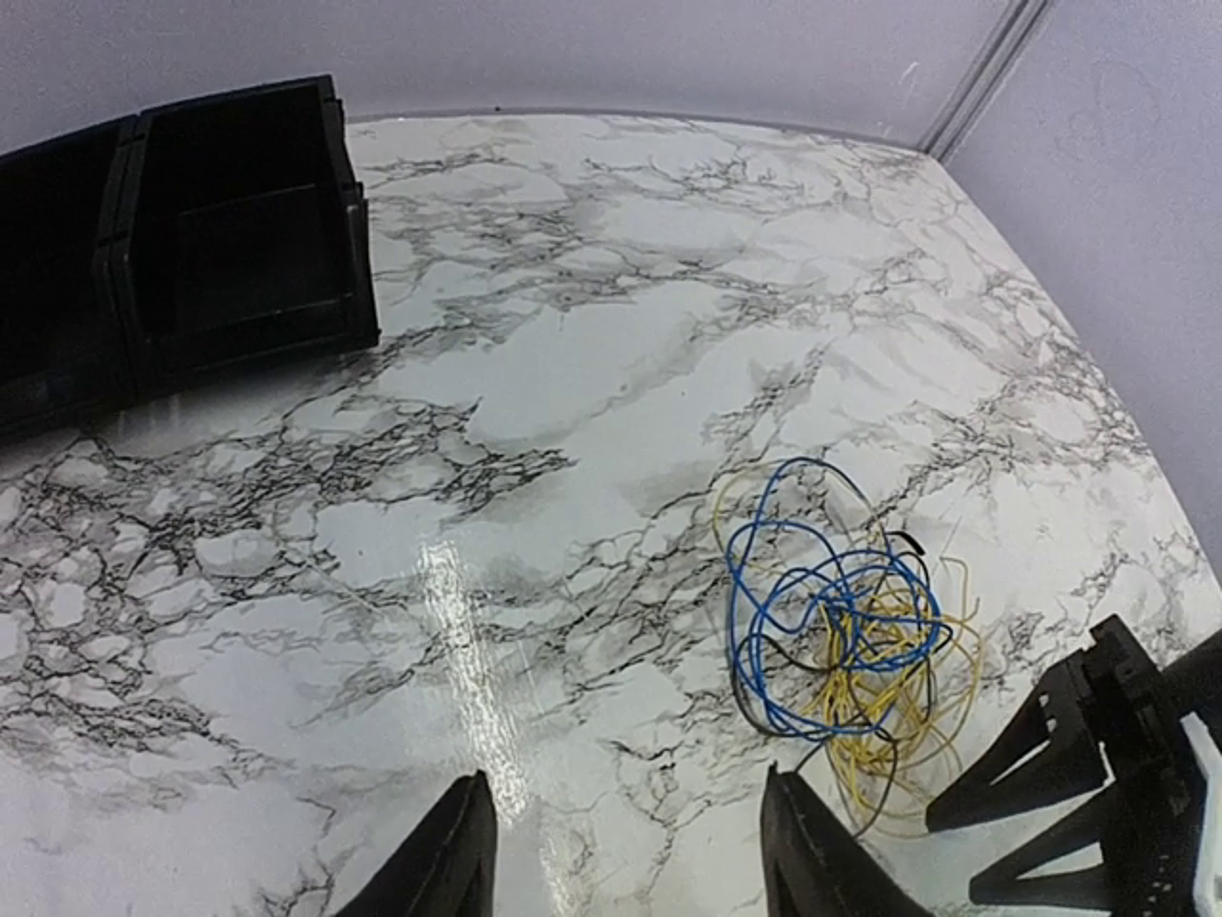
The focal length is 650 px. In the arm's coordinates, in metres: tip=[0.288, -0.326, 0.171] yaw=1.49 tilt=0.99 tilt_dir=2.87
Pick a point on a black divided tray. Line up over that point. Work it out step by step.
Black divided tray: at (184, 247)
Spot straight below the gripper: (517, 810)
Error right in the image: about -0.231 m
Error up in the image: about 0.276 m
Image right, in the arm's axes = (cos(yaw), sin(yaw)) = (cos(1.49), sin(1.49)) = (0.081, 0.997)
Image up, in the arm's axes = (-sin(yaw), cos(yaw)) = (-0.997, 0.081)
Move = error right * image right + error up * image up = -0.231 * (0.081, 0.997) + 0.276 * (-0.997, 0.081) = (-0.294, -0.208) m
Goal = tip + move = (0.288, -0.326) + (-0.294, -0.208) = (-0.006, -0.534) m
Length of the move = sqrt((-0.294)^2 + (-0.208)^2) = 0.360 m
Already lined up (within 0.02 m)? 0.360 >= 0.02, so no
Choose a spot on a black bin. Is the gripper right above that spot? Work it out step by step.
Black bin: at (239, 256)
Spot straight below the gripper: (517, 810)
Error right in the image: about -0.190 m
Error up in the image: about 0.272 m
Image right, in the arm's axes = (cos(yaw), sin(yaw)) = (cos(1.49), sin(1.49)) = (0.081, 0.997)
Image up, in the arm's axes = (-sin(yaw), cos(yaw)) = (-0.997, 0.081)
Move = error right * image right + error up * image up = -0.190 * (0.081, 0.997) + 0.272 * (-0.997, 0.081) = (-0.287, -0.167) m
Goal = tip + move = (0.288, -0.326) + (-0.287, -0.167) = (0.001, -0.493) m
Length of the move = sqrt((-0.287)^2 + (-0.167)^2) = 0.332 m
Lined up (within 0.02 m)? 0.332 >= 0.02, so no
